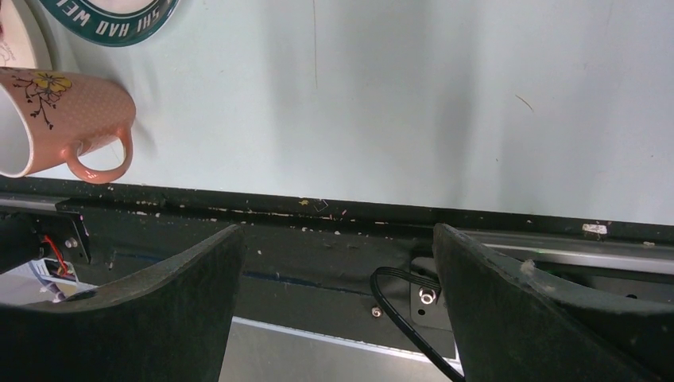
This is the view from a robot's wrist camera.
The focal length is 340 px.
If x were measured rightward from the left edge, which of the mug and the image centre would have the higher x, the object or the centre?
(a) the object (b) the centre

b

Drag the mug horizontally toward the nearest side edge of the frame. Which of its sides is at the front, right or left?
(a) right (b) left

b

